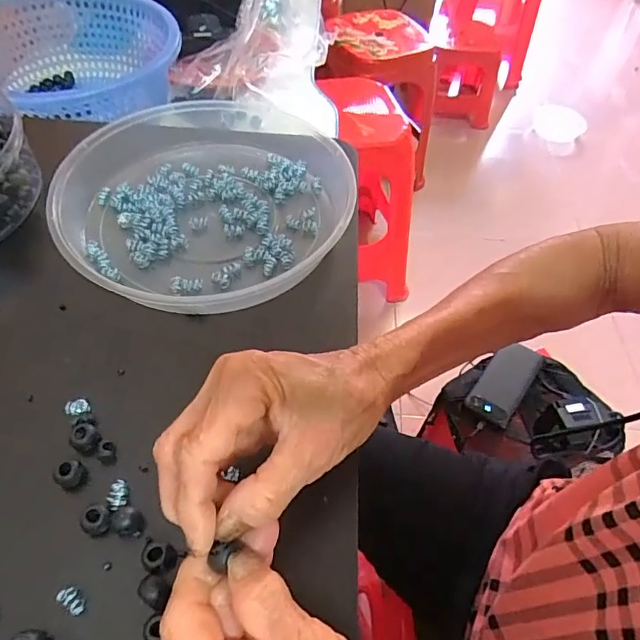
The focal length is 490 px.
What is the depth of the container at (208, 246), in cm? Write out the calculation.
Edge pixels: (45, 207), (355, 207)
Real size ≈ 25.9 cm
Size in pixels = 355 - 45 = 310 px
Distance = focal length · real size / size in pixels = 490 · 25.9 / 310 = 40.9 cm
